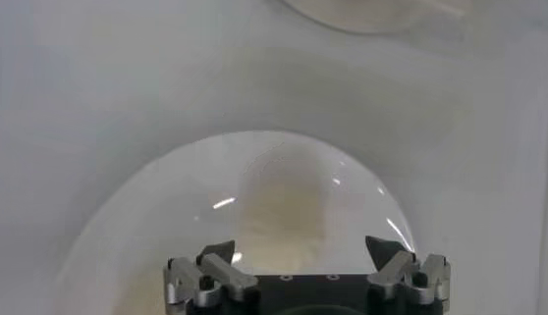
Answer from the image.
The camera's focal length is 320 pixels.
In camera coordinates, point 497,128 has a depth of 15 inches.
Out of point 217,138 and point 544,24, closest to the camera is point 217,138.
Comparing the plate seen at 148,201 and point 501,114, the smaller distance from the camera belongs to the plate seen at 148,201.
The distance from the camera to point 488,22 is 15 inches.
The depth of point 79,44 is 10 inches.
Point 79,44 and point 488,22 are 17 inches apart.
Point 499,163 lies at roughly 15 inches from the camera.
